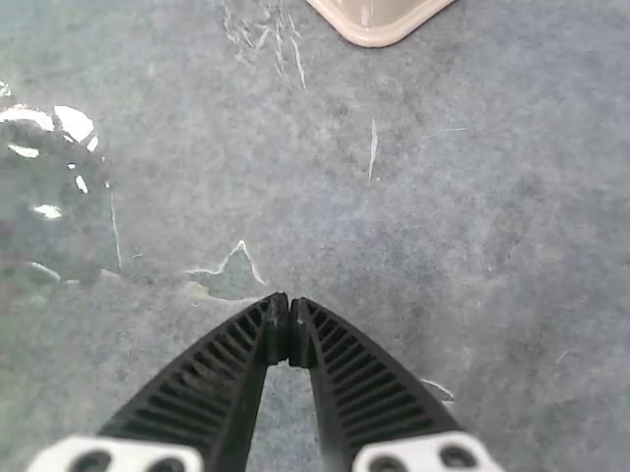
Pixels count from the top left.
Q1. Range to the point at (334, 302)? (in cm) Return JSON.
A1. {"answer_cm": 15.7}

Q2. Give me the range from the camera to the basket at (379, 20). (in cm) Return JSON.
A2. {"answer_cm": 18.7}

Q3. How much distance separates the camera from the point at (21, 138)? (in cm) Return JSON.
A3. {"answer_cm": 19.8}

